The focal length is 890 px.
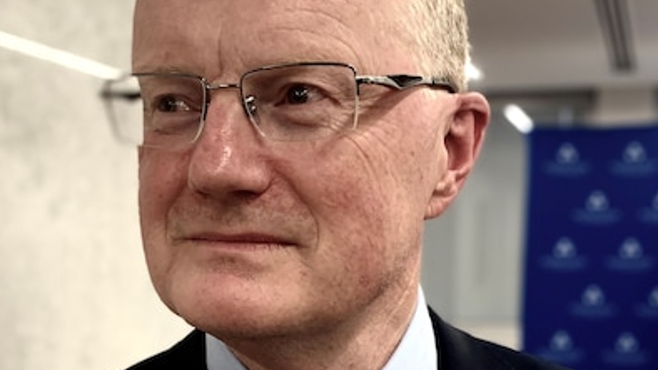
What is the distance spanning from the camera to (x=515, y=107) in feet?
23.9

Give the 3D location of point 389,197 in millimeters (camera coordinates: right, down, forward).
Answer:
(53, 11, 768)

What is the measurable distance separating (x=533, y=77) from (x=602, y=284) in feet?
6.48

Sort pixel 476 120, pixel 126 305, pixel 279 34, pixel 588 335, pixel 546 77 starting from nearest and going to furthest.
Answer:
pixel 279 34 < pixel 476 120 < pixel 126 305 < pixel 588 335 < pixel 546 77

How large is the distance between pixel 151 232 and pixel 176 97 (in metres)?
0.12

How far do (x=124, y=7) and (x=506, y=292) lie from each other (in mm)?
6026

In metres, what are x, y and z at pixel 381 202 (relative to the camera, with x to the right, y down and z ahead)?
(0.04, 0.02, 0.76)

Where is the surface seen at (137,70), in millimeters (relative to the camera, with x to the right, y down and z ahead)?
(-166, -99, 783)

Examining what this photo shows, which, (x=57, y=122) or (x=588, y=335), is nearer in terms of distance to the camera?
(x=57, y=122)

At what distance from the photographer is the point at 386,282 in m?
0.78

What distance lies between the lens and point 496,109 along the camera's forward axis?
7.12 m

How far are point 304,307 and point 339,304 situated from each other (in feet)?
0.11

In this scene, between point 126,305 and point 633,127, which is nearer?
point 126,305

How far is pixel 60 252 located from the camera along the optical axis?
103 cm

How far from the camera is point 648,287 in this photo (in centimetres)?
516

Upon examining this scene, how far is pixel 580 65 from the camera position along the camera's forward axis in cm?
643

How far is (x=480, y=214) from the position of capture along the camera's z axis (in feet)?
22.8

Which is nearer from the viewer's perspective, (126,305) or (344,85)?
(344,85)

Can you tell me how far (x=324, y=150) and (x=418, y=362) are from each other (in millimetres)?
277

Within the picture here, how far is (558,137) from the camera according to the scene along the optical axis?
5.47 metres

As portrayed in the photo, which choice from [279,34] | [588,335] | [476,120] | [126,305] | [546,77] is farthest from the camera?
[546,77]

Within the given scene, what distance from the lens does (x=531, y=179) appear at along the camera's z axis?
5.44m

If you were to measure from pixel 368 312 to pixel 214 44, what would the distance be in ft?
0.94
